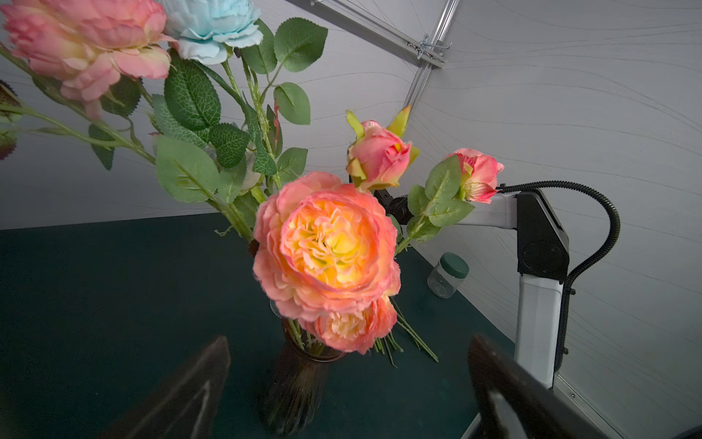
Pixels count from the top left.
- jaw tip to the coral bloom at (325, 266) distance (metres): 0.04
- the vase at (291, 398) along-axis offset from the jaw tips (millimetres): 133
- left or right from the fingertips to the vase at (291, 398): left
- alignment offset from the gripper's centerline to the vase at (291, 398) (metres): left: 0.08, down: 0.28
